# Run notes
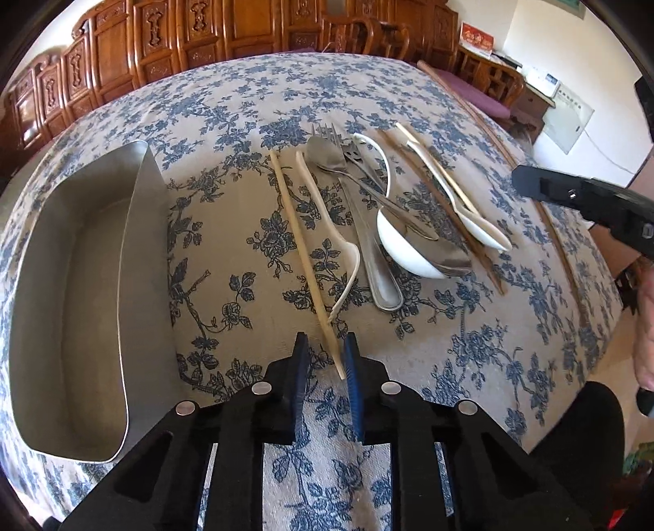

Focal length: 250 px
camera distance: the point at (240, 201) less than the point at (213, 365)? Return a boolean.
False

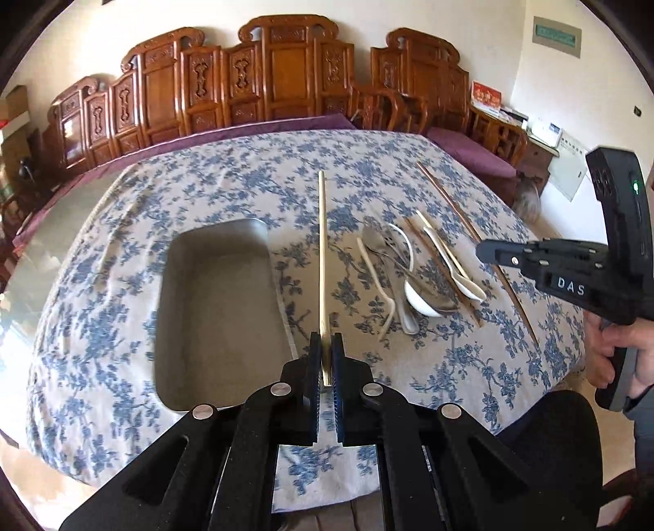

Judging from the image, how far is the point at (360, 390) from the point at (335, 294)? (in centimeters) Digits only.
20.6

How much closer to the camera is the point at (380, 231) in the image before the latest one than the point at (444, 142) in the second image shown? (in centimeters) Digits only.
81.0

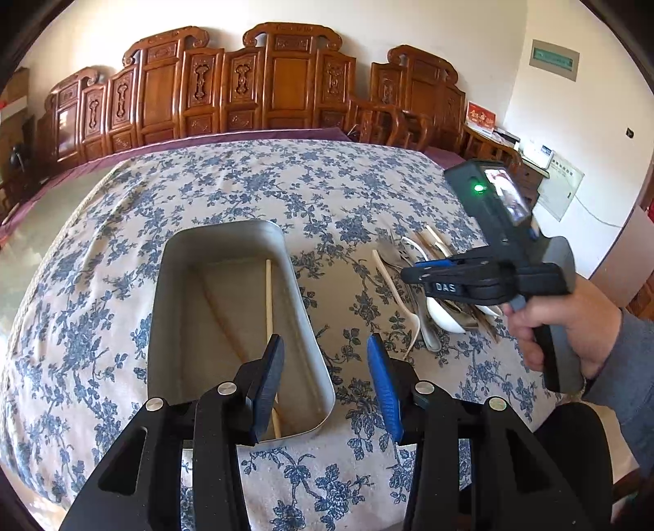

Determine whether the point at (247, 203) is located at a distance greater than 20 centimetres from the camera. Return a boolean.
True

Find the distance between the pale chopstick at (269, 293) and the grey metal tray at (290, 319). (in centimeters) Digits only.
3.8

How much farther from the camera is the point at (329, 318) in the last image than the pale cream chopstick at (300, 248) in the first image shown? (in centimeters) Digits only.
9.2

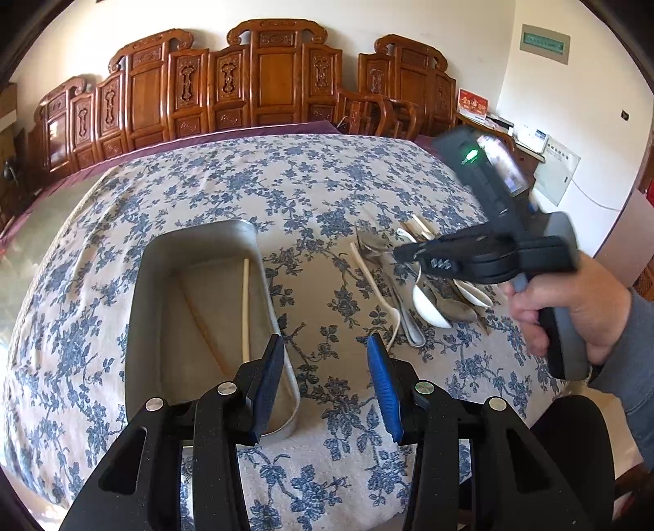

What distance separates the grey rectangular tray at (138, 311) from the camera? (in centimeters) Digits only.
17.2

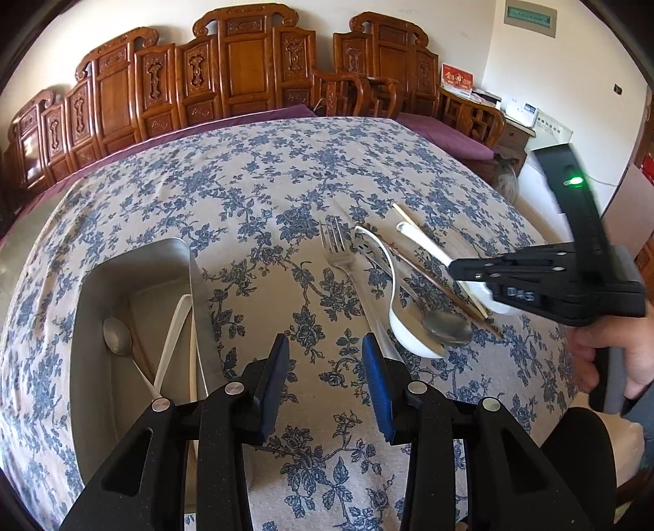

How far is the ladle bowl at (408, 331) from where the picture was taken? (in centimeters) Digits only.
17.1

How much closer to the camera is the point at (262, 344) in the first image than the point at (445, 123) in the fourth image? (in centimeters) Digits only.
117.5

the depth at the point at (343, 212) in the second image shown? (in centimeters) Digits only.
39.1

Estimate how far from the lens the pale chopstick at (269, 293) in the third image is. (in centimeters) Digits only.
25.5

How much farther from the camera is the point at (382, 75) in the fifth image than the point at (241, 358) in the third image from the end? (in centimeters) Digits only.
85.5

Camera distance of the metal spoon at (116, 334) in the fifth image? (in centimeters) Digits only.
16.6

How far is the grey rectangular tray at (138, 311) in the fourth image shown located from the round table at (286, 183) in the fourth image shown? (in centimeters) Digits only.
33.1

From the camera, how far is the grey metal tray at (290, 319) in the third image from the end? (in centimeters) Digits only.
24.0

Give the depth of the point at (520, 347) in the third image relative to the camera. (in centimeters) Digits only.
16.5

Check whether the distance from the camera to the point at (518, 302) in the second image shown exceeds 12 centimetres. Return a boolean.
True

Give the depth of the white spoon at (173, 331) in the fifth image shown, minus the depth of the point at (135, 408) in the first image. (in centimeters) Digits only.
12.3

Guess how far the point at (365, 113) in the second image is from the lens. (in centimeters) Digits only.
97.2

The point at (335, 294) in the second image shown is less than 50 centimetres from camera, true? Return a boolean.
True

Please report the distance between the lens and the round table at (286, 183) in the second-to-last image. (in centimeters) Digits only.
42.2

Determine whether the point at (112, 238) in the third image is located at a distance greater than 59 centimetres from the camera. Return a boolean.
False

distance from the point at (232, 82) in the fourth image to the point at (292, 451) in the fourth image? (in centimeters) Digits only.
143.4

